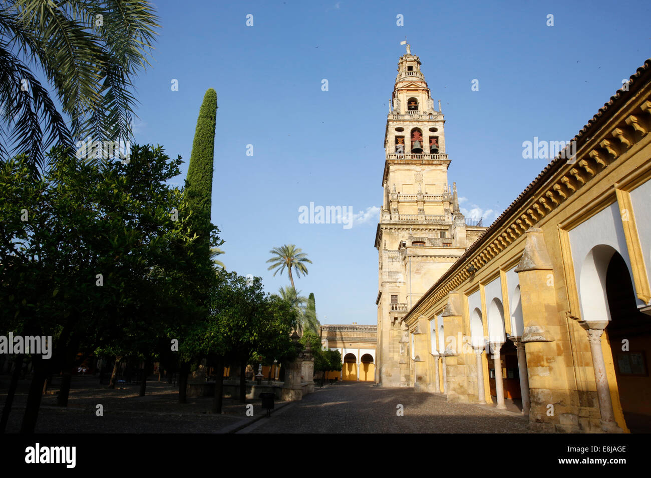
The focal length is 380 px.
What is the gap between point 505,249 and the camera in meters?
13.5

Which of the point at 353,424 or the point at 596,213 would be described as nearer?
the point at 596,213

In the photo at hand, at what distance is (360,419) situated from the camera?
46.4 ft

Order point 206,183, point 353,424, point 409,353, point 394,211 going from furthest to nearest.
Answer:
point 394,211 → point 409,353 → point 206,183 → point 353,424

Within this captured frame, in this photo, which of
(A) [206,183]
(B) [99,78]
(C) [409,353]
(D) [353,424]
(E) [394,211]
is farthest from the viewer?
(E) [394,211]

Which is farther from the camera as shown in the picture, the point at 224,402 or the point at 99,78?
the point at 224,402

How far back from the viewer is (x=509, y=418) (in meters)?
13.4

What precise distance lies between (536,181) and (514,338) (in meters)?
5.33

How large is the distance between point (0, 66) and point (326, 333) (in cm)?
6291

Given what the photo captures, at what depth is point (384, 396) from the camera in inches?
1043

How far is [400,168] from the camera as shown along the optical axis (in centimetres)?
4941

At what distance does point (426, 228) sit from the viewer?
1828 inches

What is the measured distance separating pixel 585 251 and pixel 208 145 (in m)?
18.1

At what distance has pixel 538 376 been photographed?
9867 millimetres

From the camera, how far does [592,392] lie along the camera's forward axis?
8.81m

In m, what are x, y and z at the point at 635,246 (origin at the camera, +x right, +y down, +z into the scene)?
(5.76, 0.14, 7.16)

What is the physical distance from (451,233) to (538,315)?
3537 centimetres

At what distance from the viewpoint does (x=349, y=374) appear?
68.1m

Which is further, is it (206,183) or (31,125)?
(206,183)

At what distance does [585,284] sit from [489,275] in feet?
19.7

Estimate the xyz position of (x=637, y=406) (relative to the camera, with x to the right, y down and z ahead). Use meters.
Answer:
(10.27, 5.53, 12.66)

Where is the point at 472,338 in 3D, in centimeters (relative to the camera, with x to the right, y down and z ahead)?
(682, 464, 1786)
